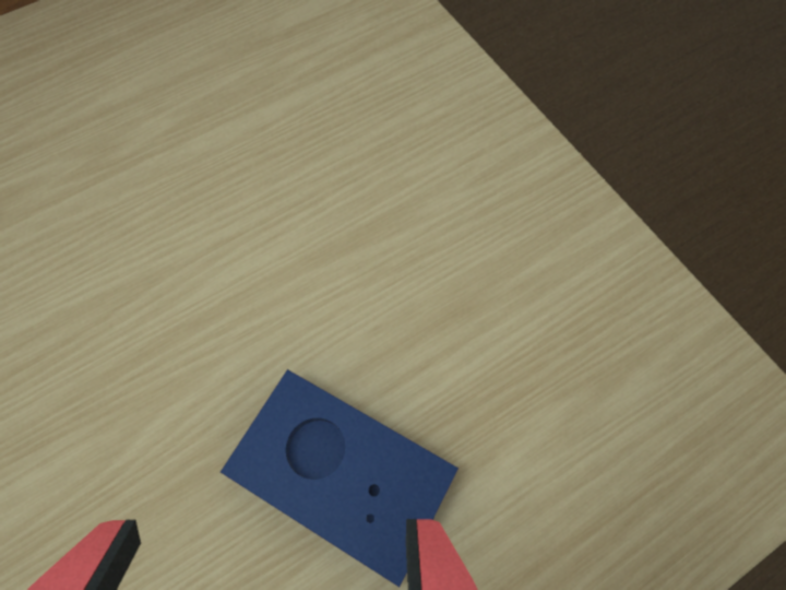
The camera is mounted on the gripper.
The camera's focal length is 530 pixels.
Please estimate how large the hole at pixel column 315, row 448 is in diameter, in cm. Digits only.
4

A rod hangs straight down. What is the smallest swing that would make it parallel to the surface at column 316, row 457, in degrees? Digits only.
90

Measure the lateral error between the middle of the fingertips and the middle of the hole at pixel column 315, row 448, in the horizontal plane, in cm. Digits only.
5

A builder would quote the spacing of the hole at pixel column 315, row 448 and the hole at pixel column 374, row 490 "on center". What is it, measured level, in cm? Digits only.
5

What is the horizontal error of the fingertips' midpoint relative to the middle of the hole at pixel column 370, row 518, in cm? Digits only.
1

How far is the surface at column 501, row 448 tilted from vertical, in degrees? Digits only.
90

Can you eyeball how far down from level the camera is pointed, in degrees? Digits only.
68

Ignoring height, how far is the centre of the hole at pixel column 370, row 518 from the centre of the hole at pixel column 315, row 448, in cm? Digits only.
6

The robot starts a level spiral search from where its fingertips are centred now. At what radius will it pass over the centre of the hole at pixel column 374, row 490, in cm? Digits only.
2

